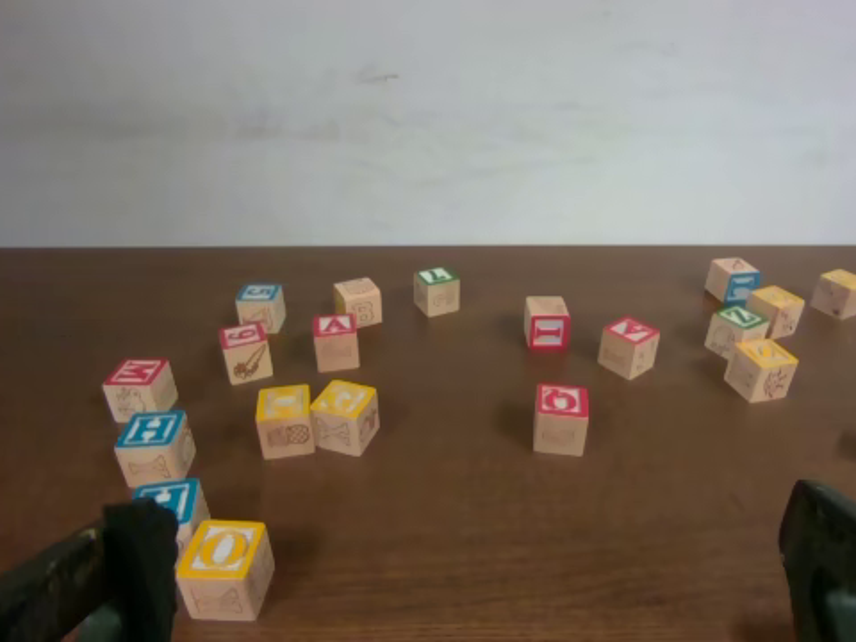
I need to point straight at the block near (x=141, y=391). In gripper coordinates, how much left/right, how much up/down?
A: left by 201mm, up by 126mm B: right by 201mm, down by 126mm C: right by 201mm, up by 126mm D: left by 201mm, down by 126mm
D: left by 201mm, down by 126mm
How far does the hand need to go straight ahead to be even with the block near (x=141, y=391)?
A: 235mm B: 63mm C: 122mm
A: 235mm
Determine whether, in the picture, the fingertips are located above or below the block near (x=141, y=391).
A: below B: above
A: below
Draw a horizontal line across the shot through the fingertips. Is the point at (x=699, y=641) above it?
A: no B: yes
A: no
